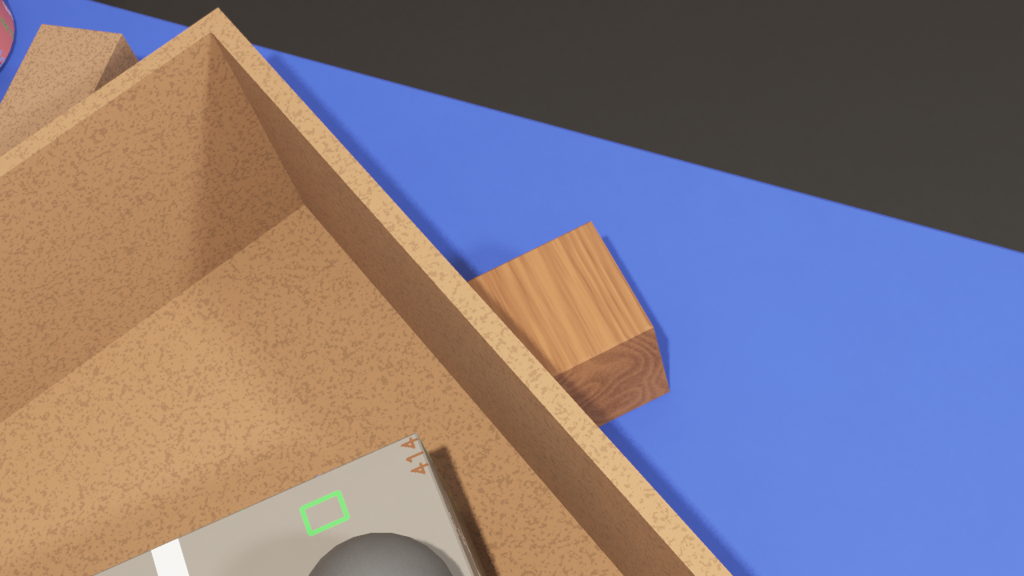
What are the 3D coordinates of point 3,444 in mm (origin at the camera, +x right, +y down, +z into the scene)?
(-207, 64, 699)

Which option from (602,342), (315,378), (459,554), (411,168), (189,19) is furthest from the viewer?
(189,19)

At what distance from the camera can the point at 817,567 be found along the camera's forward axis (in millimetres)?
609

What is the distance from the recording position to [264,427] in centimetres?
67.9

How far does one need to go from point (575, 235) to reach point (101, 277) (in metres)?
0.19

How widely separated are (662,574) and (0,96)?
1.403 feet

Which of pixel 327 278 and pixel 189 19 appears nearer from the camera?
pixel 327 278

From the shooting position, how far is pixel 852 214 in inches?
26.77

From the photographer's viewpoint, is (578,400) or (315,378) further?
(315,378)

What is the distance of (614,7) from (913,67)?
0.924 ft

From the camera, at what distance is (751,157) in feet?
4.87

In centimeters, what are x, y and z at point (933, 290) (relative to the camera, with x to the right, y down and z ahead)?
(16.1, 0.1, 65.6)

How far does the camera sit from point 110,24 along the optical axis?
81.1 centimetres

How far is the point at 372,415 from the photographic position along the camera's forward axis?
2.206ft

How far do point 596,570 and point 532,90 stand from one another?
98.8 centimetres

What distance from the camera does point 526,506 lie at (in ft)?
2.10

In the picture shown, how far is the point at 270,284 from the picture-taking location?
0.71m

